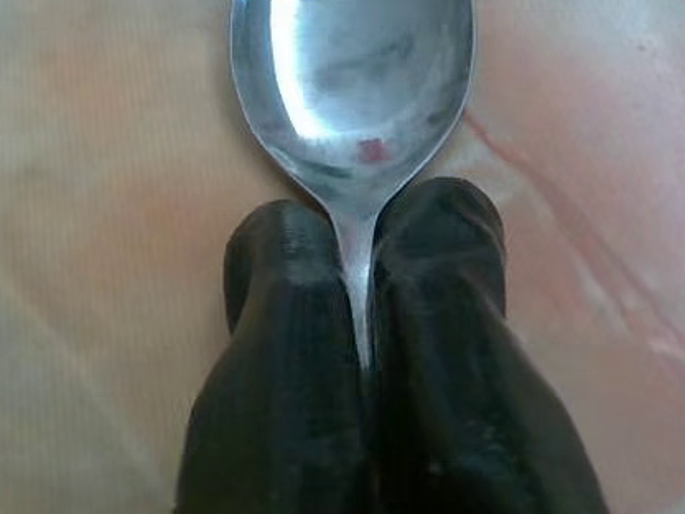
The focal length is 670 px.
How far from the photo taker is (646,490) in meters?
0.098

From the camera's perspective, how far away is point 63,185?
120 mm

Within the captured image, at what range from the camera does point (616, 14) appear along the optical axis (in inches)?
4.78

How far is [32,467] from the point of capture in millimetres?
105

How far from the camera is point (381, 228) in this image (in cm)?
10.7

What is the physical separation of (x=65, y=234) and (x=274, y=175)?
3.9 centimetres

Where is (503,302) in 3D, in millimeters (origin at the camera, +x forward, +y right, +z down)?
(99, 23, 6)

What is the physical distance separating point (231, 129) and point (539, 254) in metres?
0.057

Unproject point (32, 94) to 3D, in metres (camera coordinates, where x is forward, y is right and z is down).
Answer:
(0.127, -0.061, -0.032)

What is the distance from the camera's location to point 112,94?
0.125 m

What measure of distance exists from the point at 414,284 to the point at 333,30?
0.065 meters

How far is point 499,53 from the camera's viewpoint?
4.72 inches

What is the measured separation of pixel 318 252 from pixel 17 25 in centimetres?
9.0

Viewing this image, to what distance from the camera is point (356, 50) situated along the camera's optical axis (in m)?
0.123

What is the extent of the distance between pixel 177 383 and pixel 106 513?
2.2cm

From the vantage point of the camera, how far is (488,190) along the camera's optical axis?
0.367 ft

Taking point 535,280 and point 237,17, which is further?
point 237,17

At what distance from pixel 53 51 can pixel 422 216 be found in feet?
0.277

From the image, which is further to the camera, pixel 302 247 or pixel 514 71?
pixel 514 71

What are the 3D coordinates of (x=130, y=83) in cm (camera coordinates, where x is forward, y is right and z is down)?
(12.5, -4.1, -3.4)
